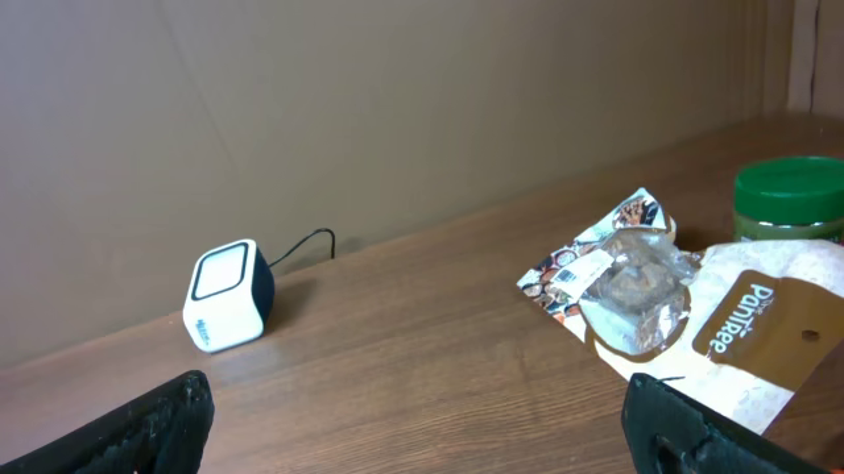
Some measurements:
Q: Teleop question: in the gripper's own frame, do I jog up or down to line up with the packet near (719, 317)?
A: down
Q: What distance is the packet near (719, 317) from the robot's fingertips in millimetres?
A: 274 millimeters
